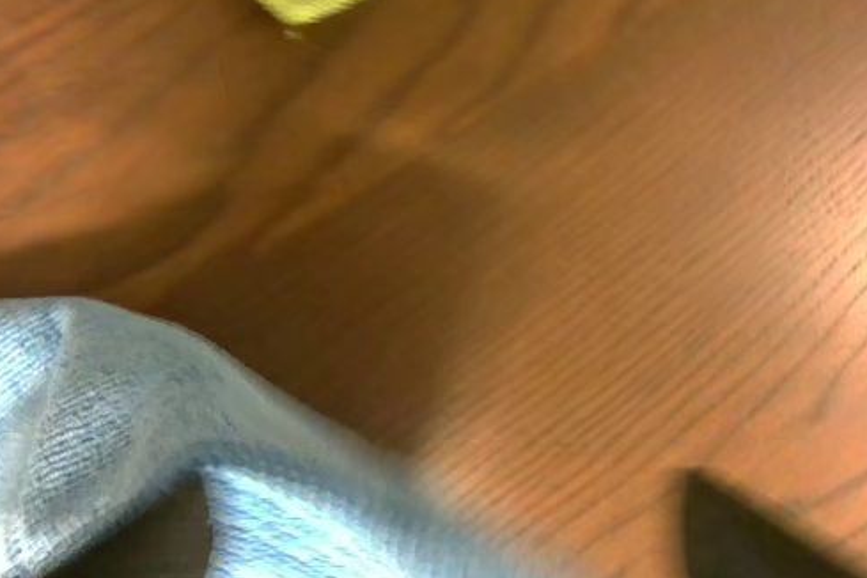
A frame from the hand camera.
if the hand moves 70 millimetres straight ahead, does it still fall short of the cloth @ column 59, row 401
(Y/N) N.
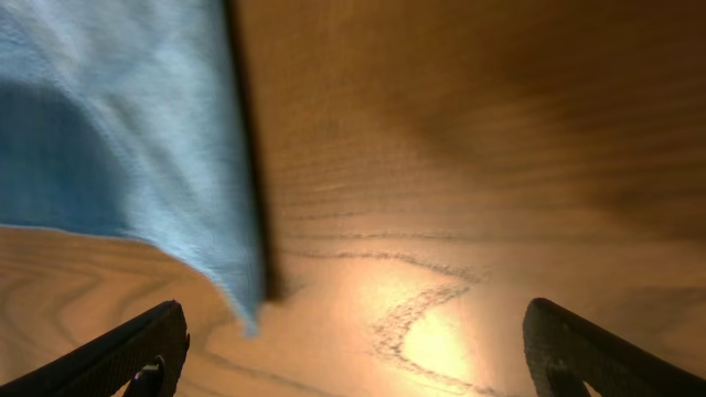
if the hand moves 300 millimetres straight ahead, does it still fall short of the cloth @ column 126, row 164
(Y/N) N.
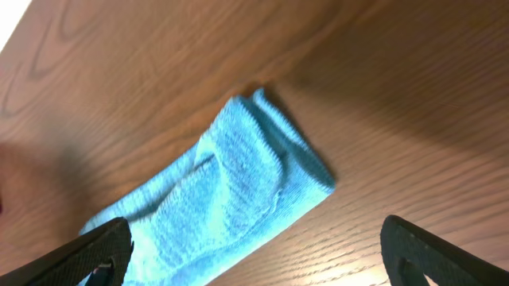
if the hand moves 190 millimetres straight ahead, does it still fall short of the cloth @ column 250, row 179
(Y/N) N.
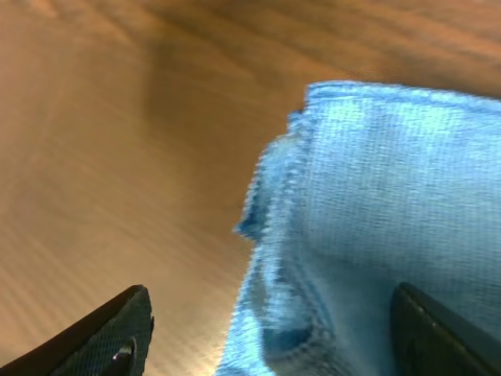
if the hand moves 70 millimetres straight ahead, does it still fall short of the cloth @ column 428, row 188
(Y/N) N.
